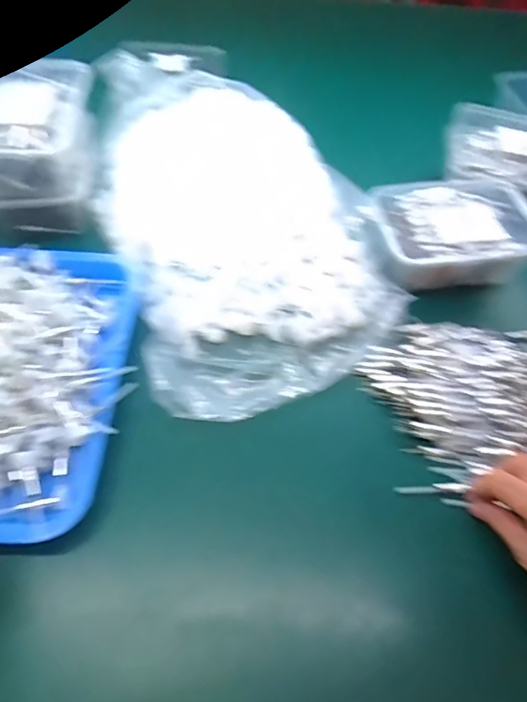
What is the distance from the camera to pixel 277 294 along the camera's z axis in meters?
0.500

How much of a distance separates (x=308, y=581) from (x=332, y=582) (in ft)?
0.071

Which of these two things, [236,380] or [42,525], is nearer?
[42,525]

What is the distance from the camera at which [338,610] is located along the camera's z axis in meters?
0.424

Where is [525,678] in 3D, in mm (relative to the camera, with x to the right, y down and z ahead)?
(196, 245, 358)

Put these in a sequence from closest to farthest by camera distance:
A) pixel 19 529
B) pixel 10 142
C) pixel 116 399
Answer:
pixel 19 529 → pixel 116 399 → pixel 10 142

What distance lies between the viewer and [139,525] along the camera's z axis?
1.449ft

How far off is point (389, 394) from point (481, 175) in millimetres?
317

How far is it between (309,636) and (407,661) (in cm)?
8.3

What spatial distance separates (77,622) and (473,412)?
38.6cm

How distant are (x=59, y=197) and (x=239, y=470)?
339mm

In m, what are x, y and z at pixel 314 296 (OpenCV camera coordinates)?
(0.053, -0.057, 0.497)

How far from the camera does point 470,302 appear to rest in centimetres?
55.8

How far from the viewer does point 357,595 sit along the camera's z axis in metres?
0.422

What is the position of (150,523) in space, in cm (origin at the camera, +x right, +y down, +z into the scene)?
(-10.4, 16.0, 44.5)

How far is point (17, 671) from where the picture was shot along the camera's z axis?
37.6 cm

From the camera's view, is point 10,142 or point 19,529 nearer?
point 19,529

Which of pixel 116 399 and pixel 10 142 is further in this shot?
pixel 10 142

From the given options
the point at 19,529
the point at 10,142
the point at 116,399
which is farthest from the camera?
the point at 10,142

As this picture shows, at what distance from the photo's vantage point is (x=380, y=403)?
0.436m

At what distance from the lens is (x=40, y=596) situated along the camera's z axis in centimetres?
39.8

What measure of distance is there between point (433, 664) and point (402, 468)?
0.156 metres

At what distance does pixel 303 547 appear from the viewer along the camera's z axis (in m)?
0.443
